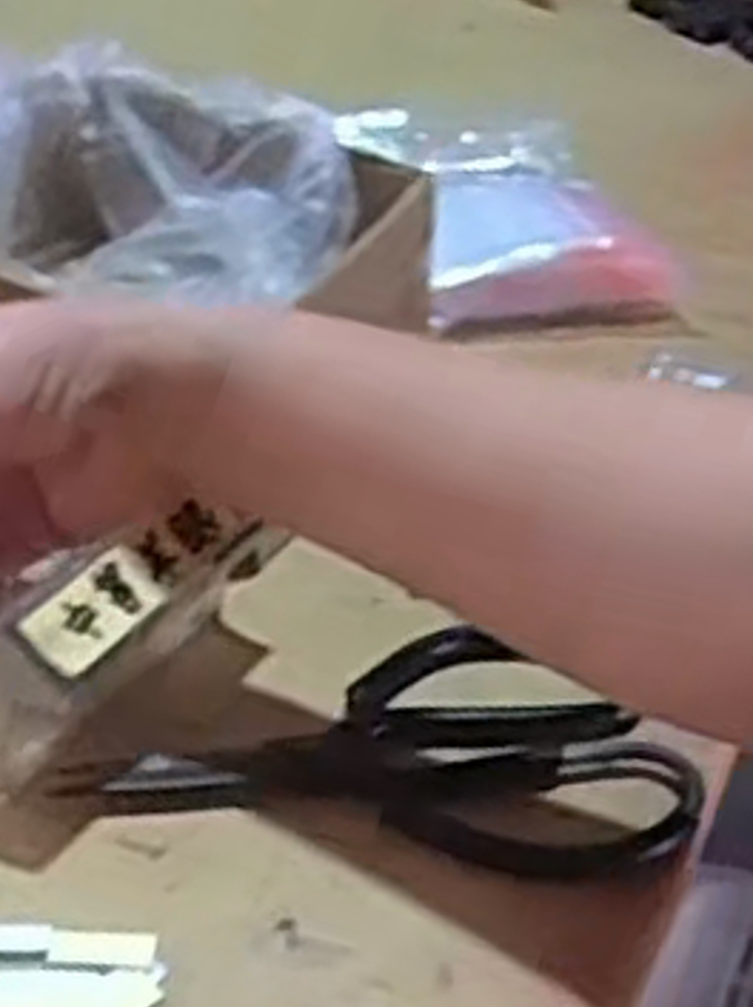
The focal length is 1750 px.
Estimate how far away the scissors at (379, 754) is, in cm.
52.6
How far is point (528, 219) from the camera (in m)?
0.784
